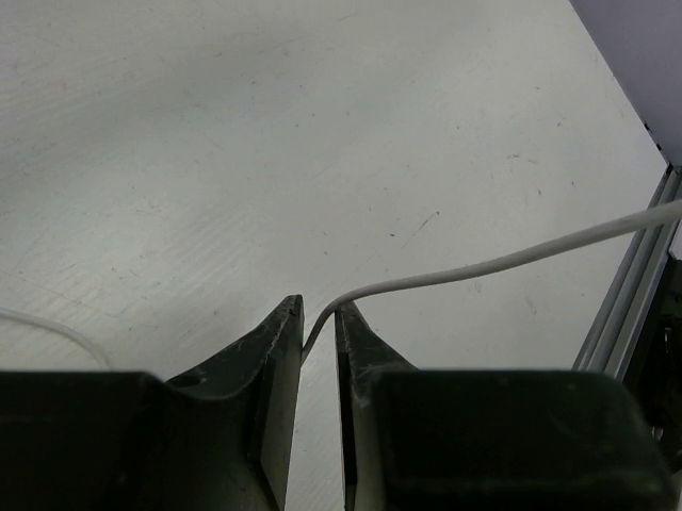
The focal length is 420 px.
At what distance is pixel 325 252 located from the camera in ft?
0.724

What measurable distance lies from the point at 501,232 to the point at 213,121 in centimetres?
20.5

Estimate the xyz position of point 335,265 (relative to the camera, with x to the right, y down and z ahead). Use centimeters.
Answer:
(0.1, 0.3, 22.2)

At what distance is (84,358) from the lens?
158mm

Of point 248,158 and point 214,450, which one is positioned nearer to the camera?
point 214,450

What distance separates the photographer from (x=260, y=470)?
7.0cm

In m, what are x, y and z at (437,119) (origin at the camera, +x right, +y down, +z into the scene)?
(0.072, -0.096, 0.287)

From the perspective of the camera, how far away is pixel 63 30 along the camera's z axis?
180mm

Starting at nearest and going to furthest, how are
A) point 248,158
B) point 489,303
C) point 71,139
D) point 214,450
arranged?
point 214,450 → point 71,139 → point 248,158 → point 489,303

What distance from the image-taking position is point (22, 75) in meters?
0.168

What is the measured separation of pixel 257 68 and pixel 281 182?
0.214 ft

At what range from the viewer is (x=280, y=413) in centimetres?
9.4

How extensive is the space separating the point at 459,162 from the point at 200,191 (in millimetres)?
180

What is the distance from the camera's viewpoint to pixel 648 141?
1.477 feet

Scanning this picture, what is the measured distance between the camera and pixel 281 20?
24.0 centimetres

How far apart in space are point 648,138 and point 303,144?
429 mm
